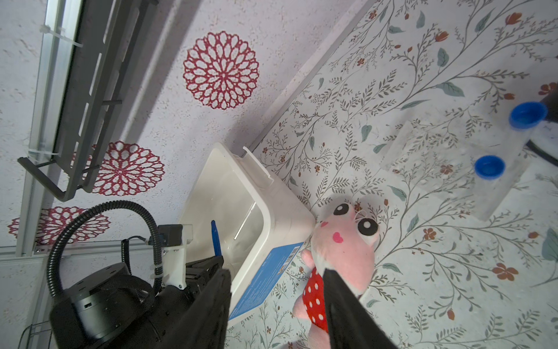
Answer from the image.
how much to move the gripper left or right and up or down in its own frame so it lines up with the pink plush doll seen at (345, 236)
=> right by 10.4 centimeters, then down by 12.4 centimeters
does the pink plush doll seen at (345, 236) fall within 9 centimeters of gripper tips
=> no
